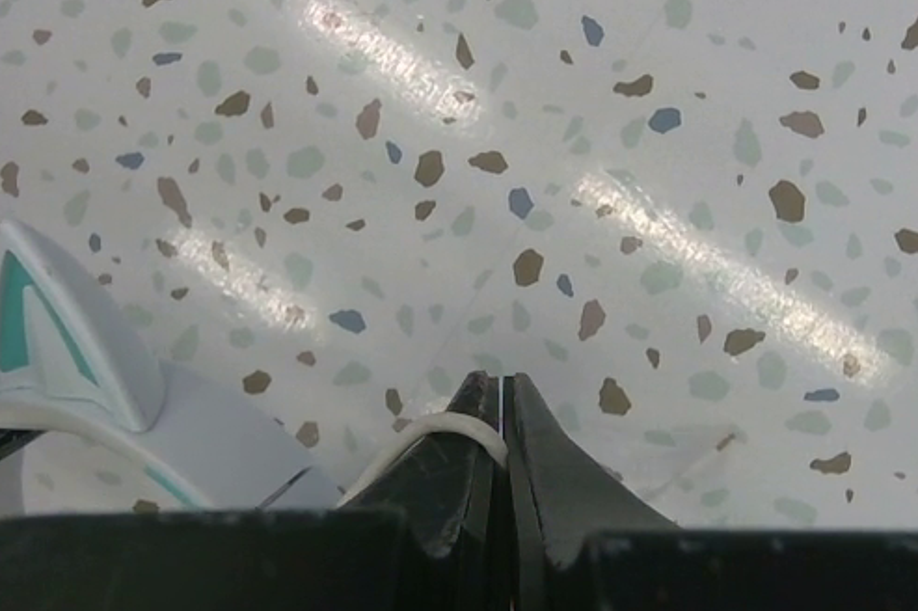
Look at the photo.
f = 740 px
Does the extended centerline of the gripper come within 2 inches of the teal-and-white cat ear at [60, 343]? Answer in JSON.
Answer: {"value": false}
